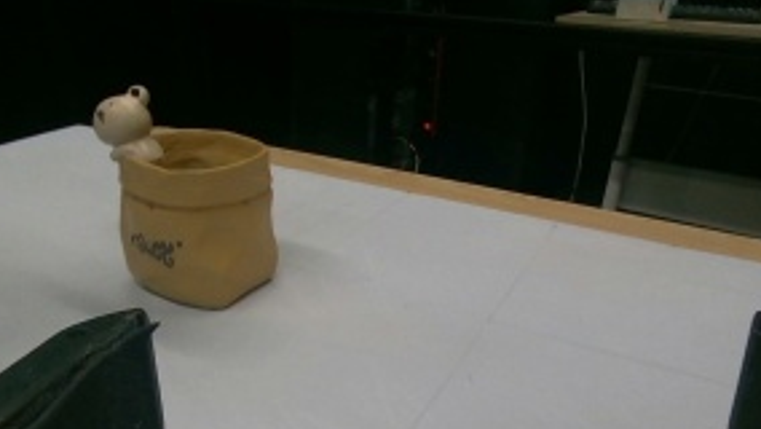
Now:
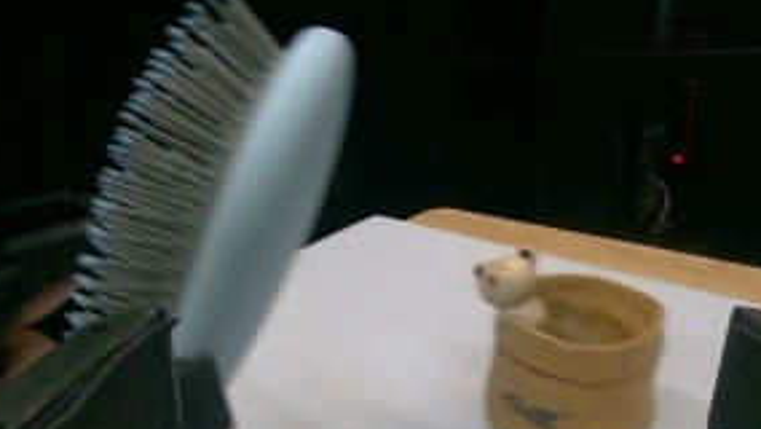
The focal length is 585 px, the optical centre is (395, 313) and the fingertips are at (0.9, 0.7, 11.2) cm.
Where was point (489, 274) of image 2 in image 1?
[98, 110]
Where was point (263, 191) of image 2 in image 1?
out of view
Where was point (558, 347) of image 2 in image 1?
[159, 173]
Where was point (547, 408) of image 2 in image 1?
[164, 240]
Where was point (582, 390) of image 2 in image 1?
[186, 215]
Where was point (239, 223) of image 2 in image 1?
out of view
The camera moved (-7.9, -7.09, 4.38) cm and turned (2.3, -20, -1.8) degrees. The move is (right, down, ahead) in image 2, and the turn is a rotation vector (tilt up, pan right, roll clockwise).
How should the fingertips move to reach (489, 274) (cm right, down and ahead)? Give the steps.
Match in image 1: (98, 110)
Lens distortion: small
Corrected for the turn = (98, 110) rotated by (-2.3, 20, 1.8) degrees = (331, 150)
Parallax in x = 331 - 489 = -158 px
Pixels from centre = 331 - 395 = -64 px
Depth = (focal length * move right - pixels from centre * move ahead) / parallax = (585 * (-7.9) - (-64) * 4.38) / (-158) = (-4621.5 - (-280.32)) / (-158) = -4341.18 / (-158) = 27.5 cm
Right of the camera = (x - centre x) * depth / focal length = (489 - 395) * 27.5 / 585 = 4.4 cm
Down from the camera = (y - centre y) * depth / focal length = (274 - 313) * 27.5 / 585 = -1.8 cm
From the fingertips = (right, down, depth) - fingertips = (4.4, -1.8, 27.5) - (0.9, 0.7, 11.2) = (3.5, -2.5, 16.3) cm
Between the fingers? no
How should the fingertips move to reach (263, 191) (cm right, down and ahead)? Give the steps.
Match in image 1: out of view, so can't triangulate
Estimated depth ~ 12.2 cm
Right of the camera = (x - centre x) * depth / focal length = (263 - 395) * 12.2 / 585 = -2.8 cm
Down from the camera = (y - centre y) * depth / focal length = (191 - 313) * 12.2 / 585 = -2.5 cm
From the fingertips = (right, down, depth) - fingertips = (-2.8, -2.5, 12.2) - (0.9, 0.7, 11.2) = (-3.7, -3.2, 1.0) cm
Between the fingers? no
